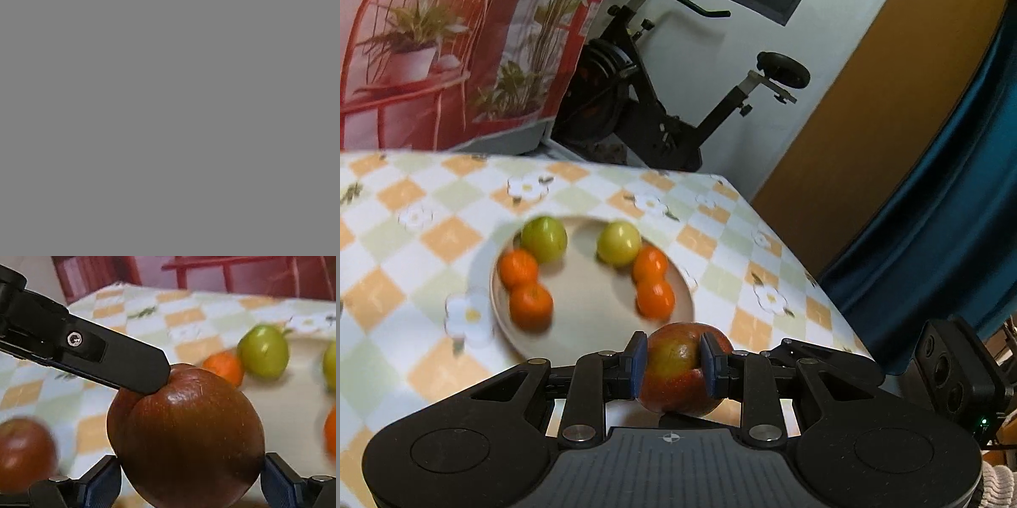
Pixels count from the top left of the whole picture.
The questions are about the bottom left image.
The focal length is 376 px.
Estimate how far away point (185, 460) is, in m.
0.12
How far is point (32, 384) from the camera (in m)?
0.43
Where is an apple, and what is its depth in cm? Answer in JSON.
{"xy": [186, 440], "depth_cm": 11.8}
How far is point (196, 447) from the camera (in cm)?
11.8
